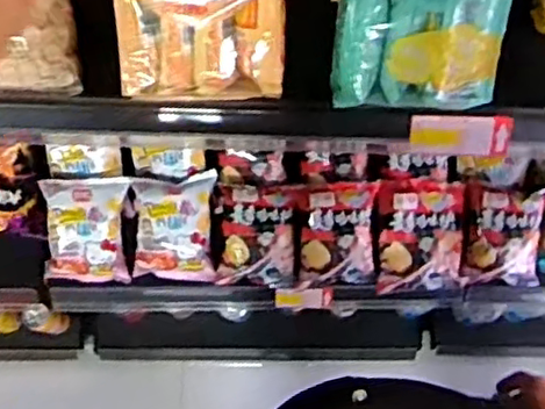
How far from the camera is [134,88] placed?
62.9cm

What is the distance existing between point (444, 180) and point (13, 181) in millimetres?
675

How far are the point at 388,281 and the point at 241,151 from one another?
31.9 cm

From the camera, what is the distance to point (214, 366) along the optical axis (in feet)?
5.00

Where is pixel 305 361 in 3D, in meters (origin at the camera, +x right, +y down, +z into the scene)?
(0.068, 0.328, 1.516)

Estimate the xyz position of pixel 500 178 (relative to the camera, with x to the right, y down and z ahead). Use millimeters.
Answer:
(369, -42, 1169)

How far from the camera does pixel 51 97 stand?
2.152 ft

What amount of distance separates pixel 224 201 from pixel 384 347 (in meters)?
0.56

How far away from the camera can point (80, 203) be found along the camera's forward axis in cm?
113.7

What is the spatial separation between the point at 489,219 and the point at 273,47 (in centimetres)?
65.2

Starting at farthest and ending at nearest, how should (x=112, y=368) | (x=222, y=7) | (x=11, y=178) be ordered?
1. (x=112, y=368)
2. (x=11, y=178)
3. (x=222, y=7)

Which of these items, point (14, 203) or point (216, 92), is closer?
point (216, 92)

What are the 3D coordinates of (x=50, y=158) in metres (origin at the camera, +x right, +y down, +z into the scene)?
(-0.345, -0.071, 1.145)

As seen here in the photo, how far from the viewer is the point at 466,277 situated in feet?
3.87

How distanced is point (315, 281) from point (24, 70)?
654mm

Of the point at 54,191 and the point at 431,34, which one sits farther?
the point at 54,191

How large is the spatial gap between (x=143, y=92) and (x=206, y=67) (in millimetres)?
61

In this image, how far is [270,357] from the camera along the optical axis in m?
1.52

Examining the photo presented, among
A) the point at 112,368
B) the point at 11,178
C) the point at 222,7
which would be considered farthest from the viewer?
the point at 112,368

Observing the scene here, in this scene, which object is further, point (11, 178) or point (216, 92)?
point (11, 178)

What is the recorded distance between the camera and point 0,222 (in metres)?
1.16

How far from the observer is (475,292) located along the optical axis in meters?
1.28

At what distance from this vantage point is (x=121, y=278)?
1.17 meters
